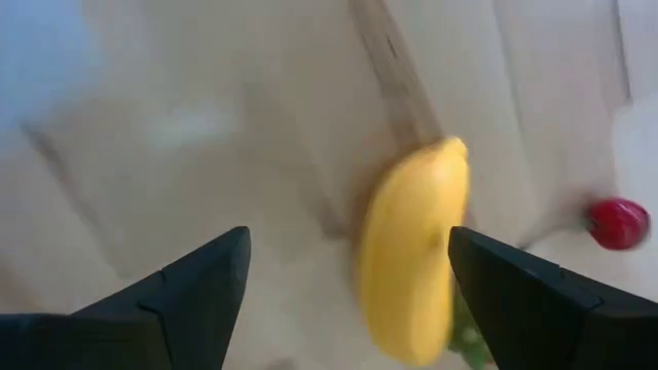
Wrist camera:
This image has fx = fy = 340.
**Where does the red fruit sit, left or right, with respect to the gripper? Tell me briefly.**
Right, judging by the image.

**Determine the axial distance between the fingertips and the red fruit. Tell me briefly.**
Around 36 mm to go.

